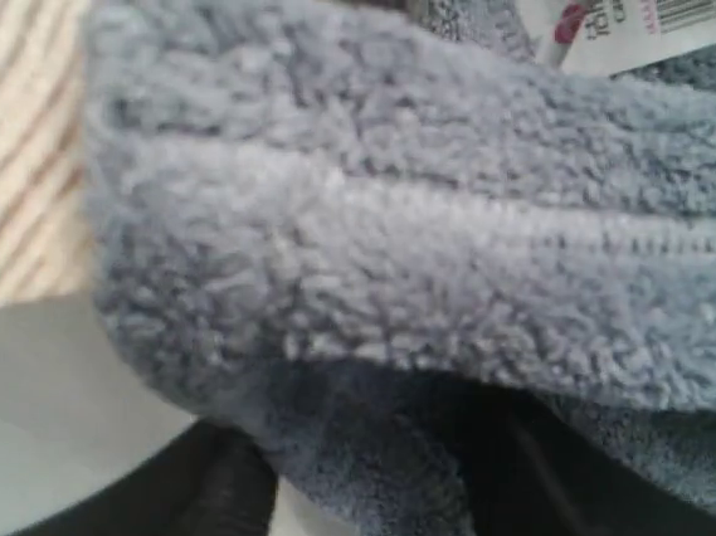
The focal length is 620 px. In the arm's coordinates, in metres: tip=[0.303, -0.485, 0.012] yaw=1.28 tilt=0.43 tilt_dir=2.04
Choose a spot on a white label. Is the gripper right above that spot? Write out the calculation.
White label: at (648, 25)
Where the gripper would land: (377, 438)
Gap right in the picture ≈ 0.058 m
Gap up in the picture ≈ 0.082 m
Picture right, in the arm's axes = (cos(yaw), sin(yaw)) = (cos(1.28), sin(1.28)) = (0.287, 0.958)
Picture up, in the arm's axes = (-sin(yaw), cos(yaw)) = (-0.958, 0.287)
Move = gap right · picture right + gap up · picture up = 0.058 · (0.287, 0.958) + 0.082 · (-0.958, 0.287) = (-0.062, 0.079) m
New position = tip + move = (0.303, -0.485) + (-0.062, 0.079) = (0.241, -0.406) m
Distance to move = √((-0.062)² + 0.079²) = 0.100 m
Lined up (within 0.02 m)? 0.100 ≥ 0.02, so no
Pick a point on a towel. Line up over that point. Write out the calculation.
Towel: at (447, 227)
Where the gripper would land: (377, 438)
Gap right in the picture ≈ -0.009 m, after correcting for the viewing angle (in raw pixels, the point is right of the landing spot)
Gap up in the picture ≈ 0.040 m
Picture right, in the arm's axes = (cos(yaw), sin(yaw)) = (cos(1.28), sin(1.28)) = (0.287, 0.958)
Picture up, in the arm's axes = (-sin(yaw), cos(yaw)) = (-0.958, 0.287)
Move = gap right · picture right + gap up · picture up = -0.009 · (0.287, 0.958) + 0.040 · (-0.958, 0.287) = (-0.041, 0.003) m
New position = tip + move = (0.303, -0.485) + (-0.041, 0.003) = (0.262, -0.482) m
Distance to move = √((-0.041)² + 0.003²) = 0.041 m
Already lined up (within 0.02 m)? 0.041 ≥ 0.02, so no
